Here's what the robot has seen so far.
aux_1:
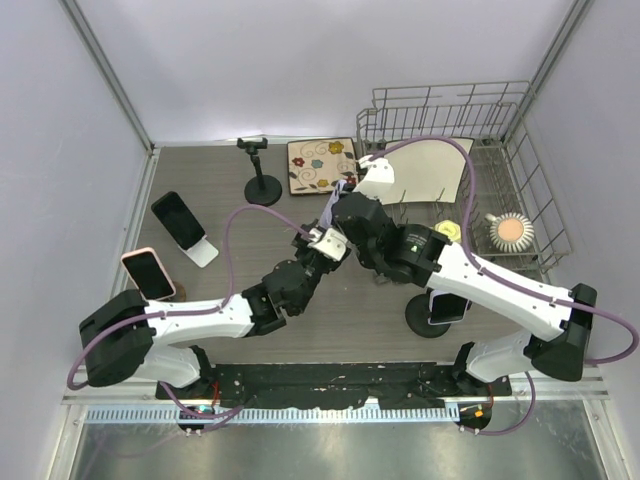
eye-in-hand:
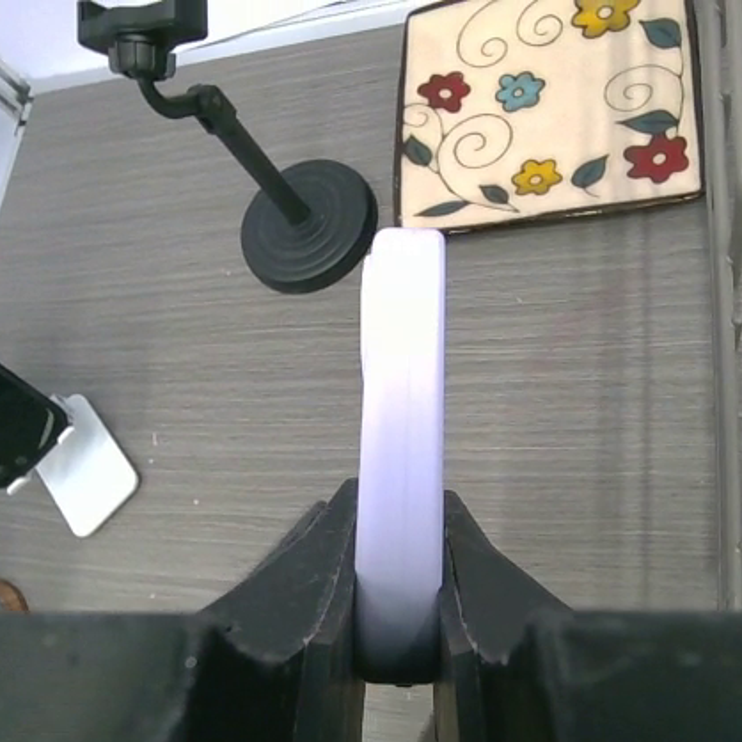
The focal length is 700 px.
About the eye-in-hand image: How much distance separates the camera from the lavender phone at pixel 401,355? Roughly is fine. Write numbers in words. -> One hundred eleven millimetres
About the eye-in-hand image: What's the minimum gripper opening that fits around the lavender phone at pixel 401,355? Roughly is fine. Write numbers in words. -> Twelve millimetres
